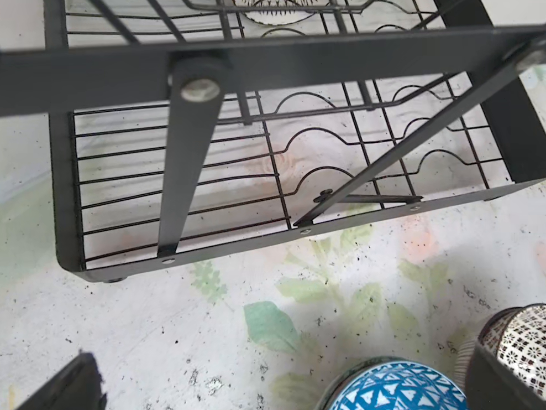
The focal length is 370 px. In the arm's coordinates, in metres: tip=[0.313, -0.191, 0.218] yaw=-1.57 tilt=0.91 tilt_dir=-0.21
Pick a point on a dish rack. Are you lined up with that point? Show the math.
Dish rack: at (171, 88)
Going straight down, the gripper lands at: (209, 355)
Error right in the picture: about -0.033 m
Error up in the picture: about 0.053 m
Picture right, in the arm's axes = (cos(yaw), sin(yaw)) = (cos(-1.57), sin(-1.57)) = (0.001, -1.000)
Picture up, in the arm's axes = (-sin(yaw), cos(yaw)) = (1.000, 0.001)
Move = error right * picture right + error up * picture up = -0.033 * (0.001, -1.000) + 0.053 * (1.000, 0.001) = (0.053, 0.033) m
Goal = tip + move = (0.313, -0.191) + (0.053, 0.033) = (0.366, -0.158) m
Distance to move = sqrt(0.053^2 + 0.033^2) = 0.062 m
Lined up (within 0.02 m)? 0.062 >= 0.02, so no
